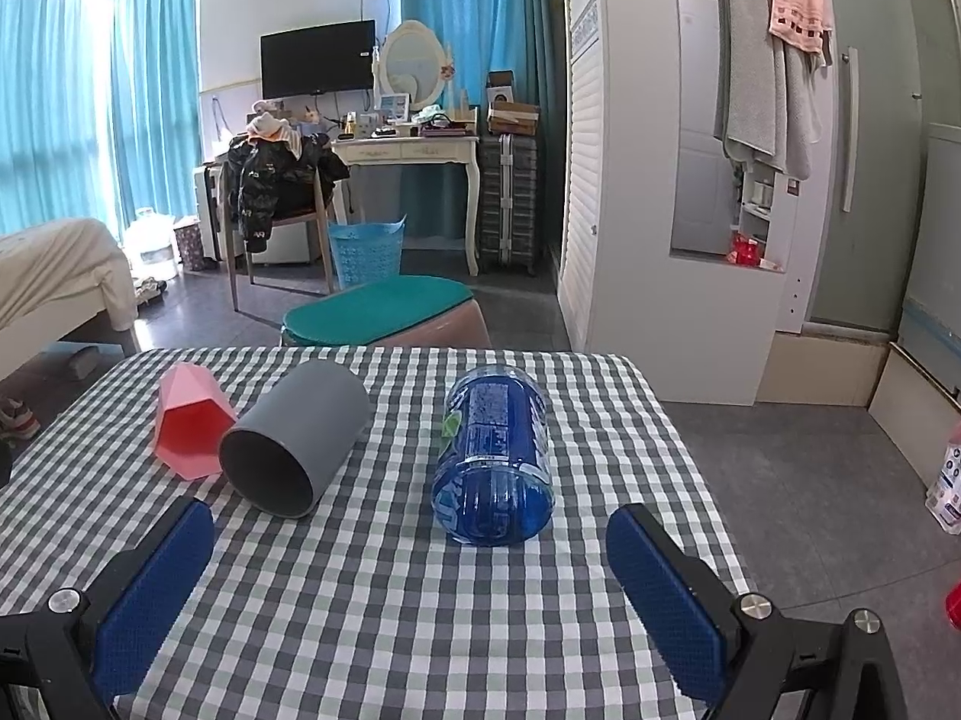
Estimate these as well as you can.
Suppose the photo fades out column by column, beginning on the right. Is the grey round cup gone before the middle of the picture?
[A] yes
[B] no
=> B
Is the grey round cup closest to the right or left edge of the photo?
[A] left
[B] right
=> A
